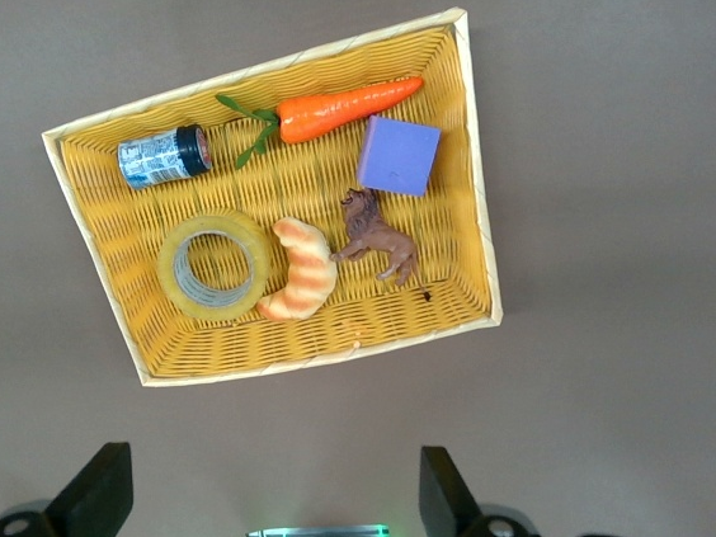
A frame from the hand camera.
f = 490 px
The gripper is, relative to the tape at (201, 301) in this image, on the right.
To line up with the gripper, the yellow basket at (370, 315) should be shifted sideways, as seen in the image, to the left.
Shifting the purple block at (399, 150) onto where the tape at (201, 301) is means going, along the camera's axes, 193 mm left, 139 mm down and 68 mm forward.
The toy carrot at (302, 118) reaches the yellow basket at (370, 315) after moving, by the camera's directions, 71 mm right, 188 mm down and 74 mm forward.
